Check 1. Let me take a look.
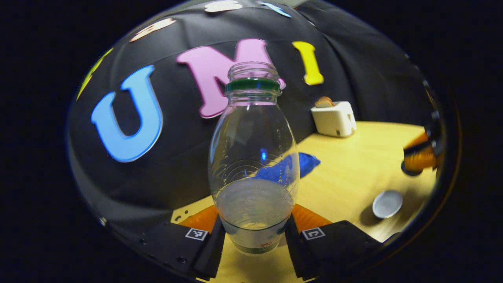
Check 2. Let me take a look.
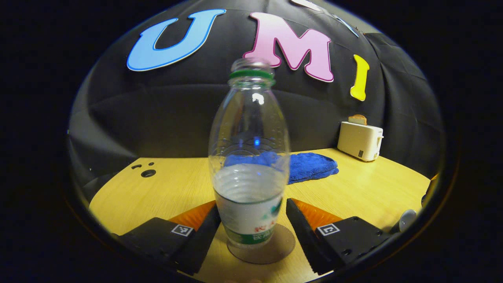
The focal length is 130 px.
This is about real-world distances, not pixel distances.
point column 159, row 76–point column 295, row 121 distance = 46.8cm.
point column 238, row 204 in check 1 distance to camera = 7.5cm.
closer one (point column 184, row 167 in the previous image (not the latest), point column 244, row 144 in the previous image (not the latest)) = Point column 244, row 144 in the previous image (not the latest).
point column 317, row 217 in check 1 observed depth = 8.0cm.
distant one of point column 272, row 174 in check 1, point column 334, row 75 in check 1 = Point column 334, row 75 in check 1.
